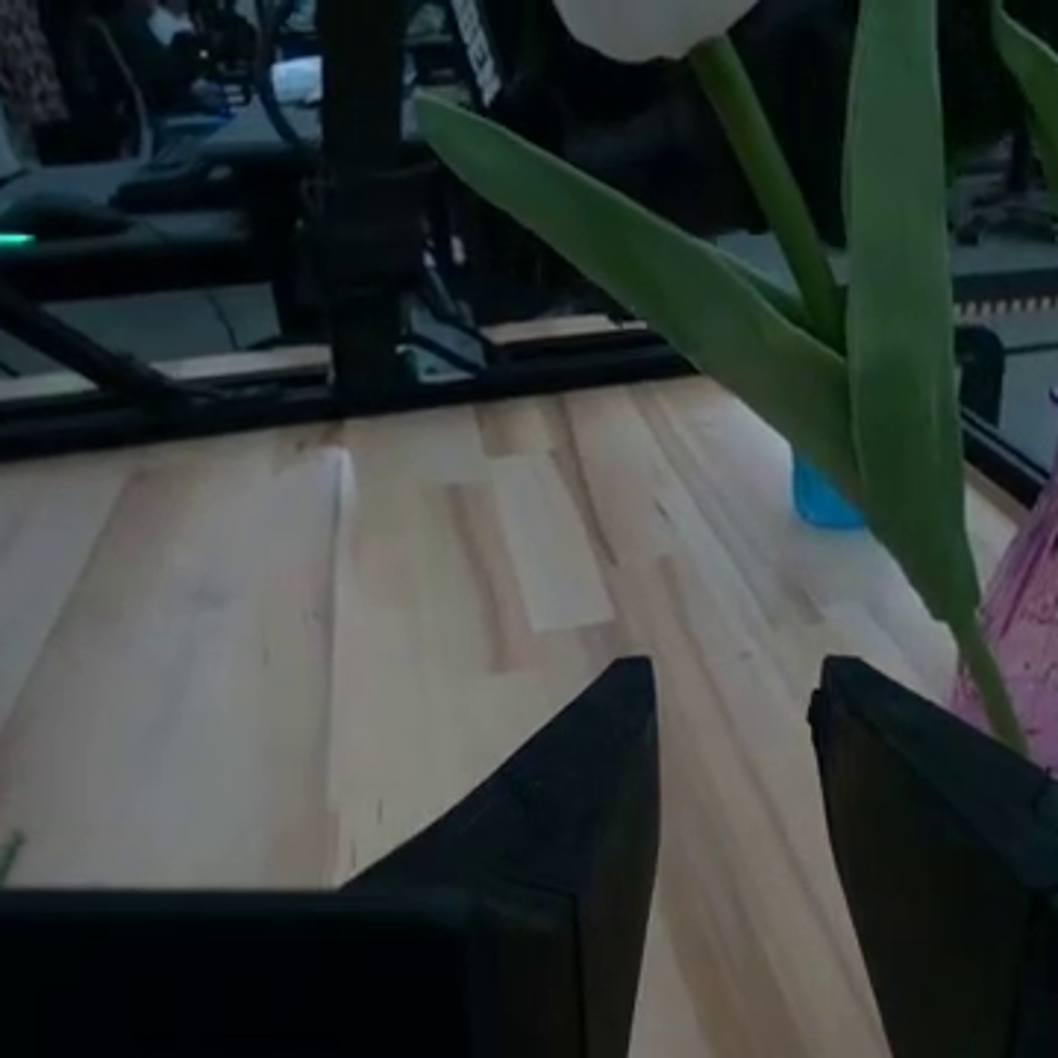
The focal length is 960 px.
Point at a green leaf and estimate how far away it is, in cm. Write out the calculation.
Position in the image: (668, 277)
Endpoints: (629, 310), (689, 237)
Apparent size = sqrt((689 - 629)**2 + (310 - 237)**2) = 94 px
Real size ~ 1.1 cm
Distance = focal length * real size / apparent size = 960 * 1.1 / 94 = 11.2 cm
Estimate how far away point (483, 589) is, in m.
0.487
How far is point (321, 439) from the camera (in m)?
0.649
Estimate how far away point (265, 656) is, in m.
0.442
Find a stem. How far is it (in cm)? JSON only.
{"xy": [794, 230], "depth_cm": 11.7}
